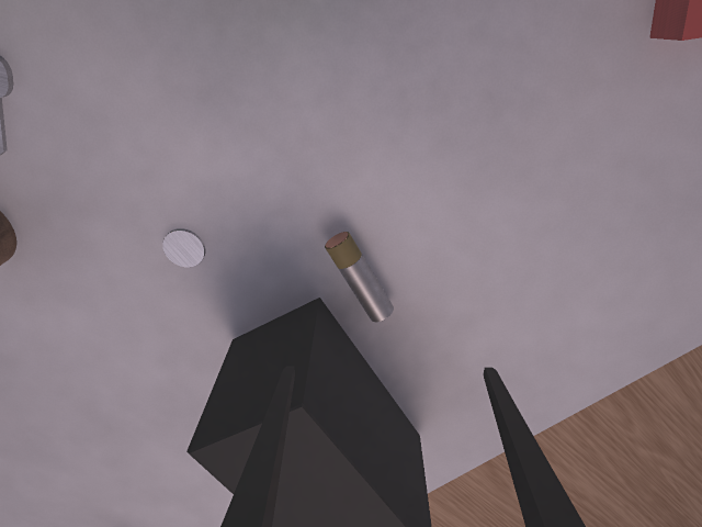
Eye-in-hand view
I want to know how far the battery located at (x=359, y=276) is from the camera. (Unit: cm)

22.4 centimeters

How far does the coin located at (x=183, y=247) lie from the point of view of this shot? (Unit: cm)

23.3 centimeters

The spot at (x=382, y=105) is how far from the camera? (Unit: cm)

19.8 centimeters

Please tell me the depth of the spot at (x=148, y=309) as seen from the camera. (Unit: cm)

25.5 centimeters

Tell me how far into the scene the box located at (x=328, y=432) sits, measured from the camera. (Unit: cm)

18.8 centimeters

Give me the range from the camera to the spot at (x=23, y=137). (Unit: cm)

21.0 centimeters

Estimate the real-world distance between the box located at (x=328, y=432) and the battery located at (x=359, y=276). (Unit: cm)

7.5 centimeters

